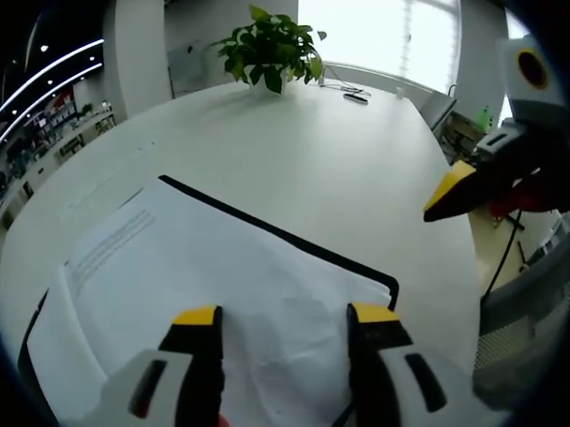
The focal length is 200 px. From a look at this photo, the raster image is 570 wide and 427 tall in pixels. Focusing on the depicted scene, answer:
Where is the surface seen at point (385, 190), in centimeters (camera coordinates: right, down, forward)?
(13.1, -3.0, 23.2)

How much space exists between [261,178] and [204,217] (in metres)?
0.091

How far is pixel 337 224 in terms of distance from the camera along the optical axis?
18.9 cm

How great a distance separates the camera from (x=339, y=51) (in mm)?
1555

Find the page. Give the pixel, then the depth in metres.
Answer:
(197, 264), 0.142 metres

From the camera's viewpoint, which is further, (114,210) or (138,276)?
(114,210)

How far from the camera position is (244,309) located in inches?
4.64

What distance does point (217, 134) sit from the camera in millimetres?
352

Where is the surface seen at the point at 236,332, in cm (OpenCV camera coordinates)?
(-3.0, 7.5, 10.6)

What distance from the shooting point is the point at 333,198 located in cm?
21.7

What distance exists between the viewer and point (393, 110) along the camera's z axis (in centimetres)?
63.6

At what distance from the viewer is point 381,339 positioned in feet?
0.199

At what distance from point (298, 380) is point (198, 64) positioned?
3332mm

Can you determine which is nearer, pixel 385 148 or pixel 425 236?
pixel 425 236

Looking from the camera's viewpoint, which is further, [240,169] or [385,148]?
[385,148]

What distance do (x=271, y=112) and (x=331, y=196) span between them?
0.349 meters

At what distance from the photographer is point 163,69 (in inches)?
69.19

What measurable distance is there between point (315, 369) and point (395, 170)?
0.287 meters
